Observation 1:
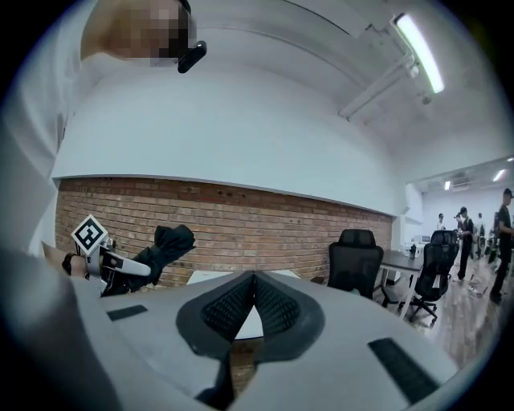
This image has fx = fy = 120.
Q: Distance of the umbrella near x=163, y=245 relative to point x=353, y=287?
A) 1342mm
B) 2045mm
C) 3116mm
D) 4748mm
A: A) 1342mm
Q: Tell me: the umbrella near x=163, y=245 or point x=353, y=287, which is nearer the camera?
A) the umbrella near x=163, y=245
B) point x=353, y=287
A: A) the umbrella near x=163, y=245
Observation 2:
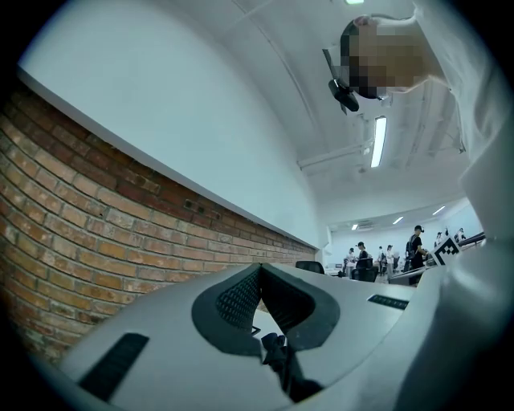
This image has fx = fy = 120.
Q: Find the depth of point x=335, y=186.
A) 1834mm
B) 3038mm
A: B) 3038mm
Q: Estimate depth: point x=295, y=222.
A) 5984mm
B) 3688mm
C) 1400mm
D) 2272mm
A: C) 1400mm
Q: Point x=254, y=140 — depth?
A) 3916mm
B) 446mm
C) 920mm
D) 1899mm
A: C) 920mm
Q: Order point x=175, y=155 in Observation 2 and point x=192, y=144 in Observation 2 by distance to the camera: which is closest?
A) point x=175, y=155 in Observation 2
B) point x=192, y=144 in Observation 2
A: A) point x=175, y=155 in Observation 2
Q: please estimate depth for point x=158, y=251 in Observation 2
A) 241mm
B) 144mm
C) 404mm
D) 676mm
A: C) 404mm
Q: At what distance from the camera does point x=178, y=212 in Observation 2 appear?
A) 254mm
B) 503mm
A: B) 503mm
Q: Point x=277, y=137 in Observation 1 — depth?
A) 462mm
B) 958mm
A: B) 958mm
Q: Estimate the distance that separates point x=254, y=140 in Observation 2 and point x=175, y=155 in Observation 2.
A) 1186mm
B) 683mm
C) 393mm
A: B) 683mm
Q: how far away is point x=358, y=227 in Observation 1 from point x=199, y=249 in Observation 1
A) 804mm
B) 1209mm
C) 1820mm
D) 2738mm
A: C) 1820mm
